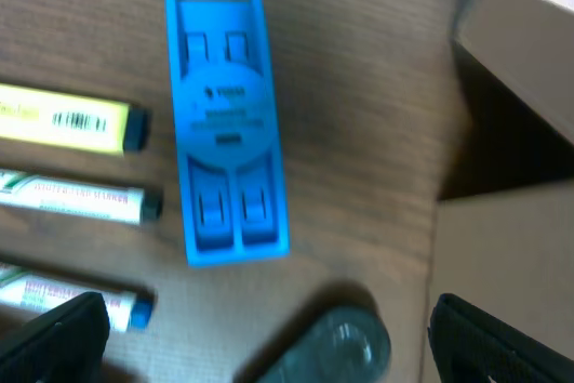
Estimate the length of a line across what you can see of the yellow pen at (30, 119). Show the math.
Real size ≈ 2.6 cm
Edges: (27, 140), (35, 89)
Size in pixels = √((35 − 27)² + (140 − 89)²) = 52 px
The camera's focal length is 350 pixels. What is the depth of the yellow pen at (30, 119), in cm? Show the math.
Depth = focal length × real size / size in pixels = 350 × 2.6 / 52 = 17.5 cm
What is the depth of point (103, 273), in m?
0.181
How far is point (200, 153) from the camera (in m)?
0.170
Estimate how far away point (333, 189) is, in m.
0.206
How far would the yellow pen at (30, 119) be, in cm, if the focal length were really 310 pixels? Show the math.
Depth = focal length × real size / size in pixels = 310 × 2.6 / 52 = 15.5 cm
